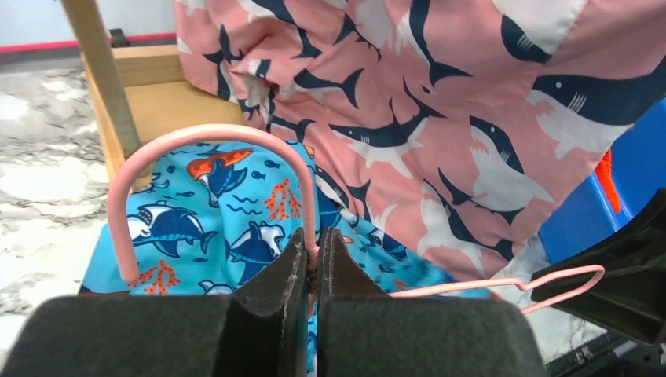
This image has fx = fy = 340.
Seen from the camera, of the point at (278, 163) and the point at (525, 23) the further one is the point at (278, 163).
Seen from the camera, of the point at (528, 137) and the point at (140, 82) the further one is the point at (140, 82).
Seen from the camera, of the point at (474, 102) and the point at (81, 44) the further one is the point at (474, 102).
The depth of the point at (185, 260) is 31.9 centimetres.
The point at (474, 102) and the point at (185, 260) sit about 29.7 centimetres from each other.
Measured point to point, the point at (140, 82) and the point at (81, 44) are 21.6 centimetres apart.
